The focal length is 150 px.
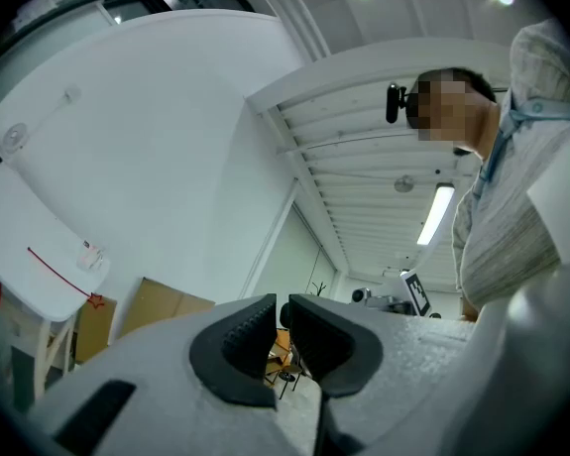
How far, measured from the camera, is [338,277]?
14.580 feet

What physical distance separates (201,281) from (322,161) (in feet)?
6.258

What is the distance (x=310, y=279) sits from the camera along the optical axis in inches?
118.79

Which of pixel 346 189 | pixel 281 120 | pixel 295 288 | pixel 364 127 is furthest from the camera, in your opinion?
pixel 295 288

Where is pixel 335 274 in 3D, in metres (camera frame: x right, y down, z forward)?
(1.594, 1.465, 4.518)

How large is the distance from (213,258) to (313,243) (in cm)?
219.3

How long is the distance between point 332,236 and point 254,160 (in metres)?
2.249

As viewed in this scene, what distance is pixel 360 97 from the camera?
105.0 cm

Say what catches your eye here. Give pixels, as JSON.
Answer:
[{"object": "cup", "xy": [90, 256]}, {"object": "star stick", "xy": [97, 300]}]

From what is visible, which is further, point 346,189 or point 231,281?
point 346,189

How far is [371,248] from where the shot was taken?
3.163 metres

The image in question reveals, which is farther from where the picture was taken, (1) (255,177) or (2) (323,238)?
(2) (323,238)

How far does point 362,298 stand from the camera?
0.587 ft

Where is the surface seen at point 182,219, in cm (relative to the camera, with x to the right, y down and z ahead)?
(-69.5, -5.3, 90.3)

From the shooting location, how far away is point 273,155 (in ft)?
5.210

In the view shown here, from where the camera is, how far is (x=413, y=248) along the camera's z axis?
2511mm

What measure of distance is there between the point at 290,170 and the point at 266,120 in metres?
0.702

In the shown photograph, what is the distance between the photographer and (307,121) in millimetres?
1462
